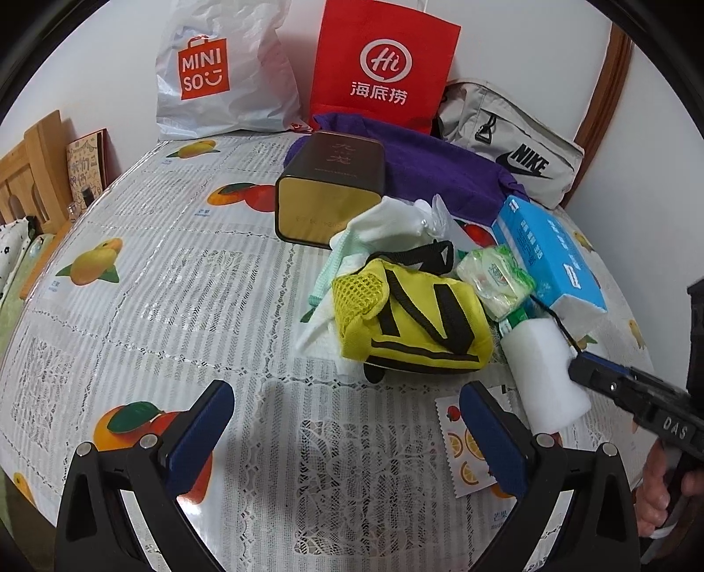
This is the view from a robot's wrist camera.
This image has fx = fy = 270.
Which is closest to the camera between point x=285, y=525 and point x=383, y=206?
point x=285, y=525
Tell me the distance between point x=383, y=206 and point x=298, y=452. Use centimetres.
Just about 14.5 centimetres.
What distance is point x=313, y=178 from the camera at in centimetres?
The depth is 17.3 centimetres.
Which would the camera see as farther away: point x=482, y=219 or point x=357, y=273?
I think point x=482, y=219.
